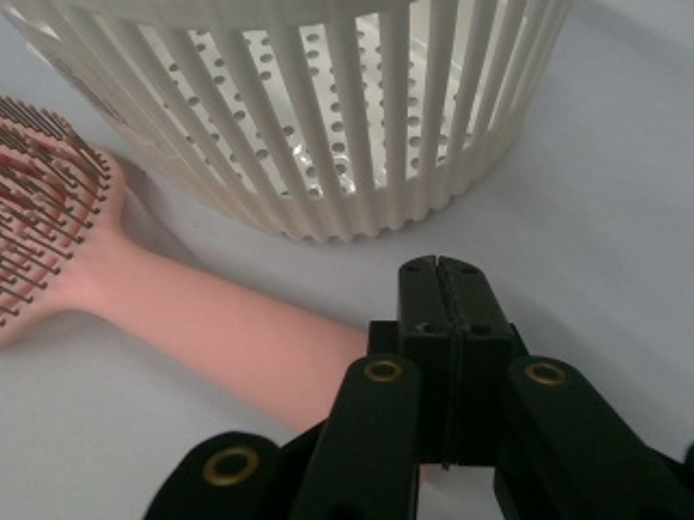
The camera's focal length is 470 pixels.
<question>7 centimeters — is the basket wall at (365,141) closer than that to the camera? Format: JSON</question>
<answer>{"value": false}</answer>
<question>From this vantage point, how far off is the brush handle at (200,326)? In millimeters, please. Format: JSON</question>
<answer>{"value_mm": 118}</answer>
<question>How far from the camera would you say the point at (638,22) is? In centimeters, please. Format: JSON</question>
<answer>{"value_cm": 16.5}</answer>
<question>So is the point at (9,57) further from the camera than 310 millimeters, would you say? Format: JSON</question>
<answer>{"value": false}</answer>
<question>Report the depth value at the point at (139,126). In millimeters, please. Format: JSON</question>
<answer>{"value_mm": 107}</answer>
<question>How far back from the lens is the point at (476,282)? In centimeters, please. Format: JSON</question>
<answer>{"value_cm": 8.8}</answer>
